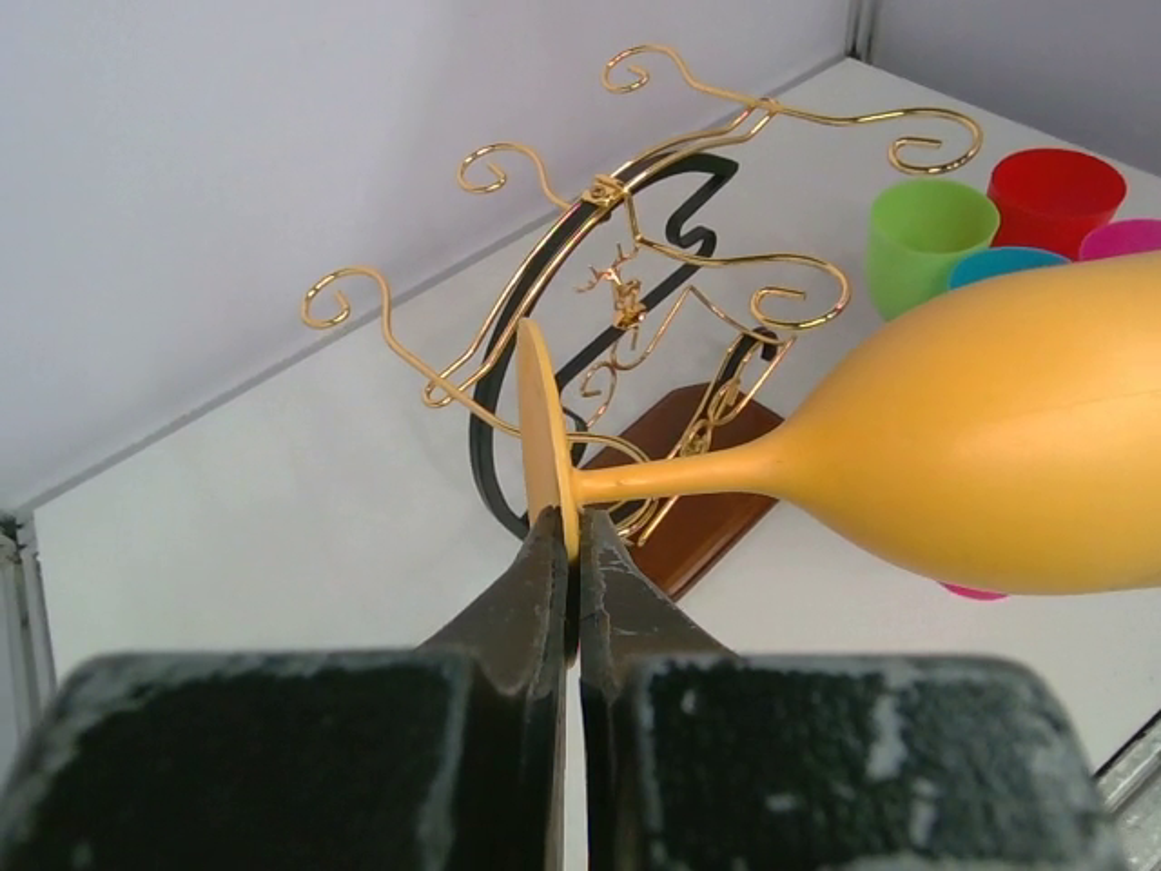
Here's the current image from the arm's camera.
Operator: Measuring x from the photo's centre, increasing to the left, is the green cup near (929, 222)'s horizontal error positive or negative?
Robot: negative
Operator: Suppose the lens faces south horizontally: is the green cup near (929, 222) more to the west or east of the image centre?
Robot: west
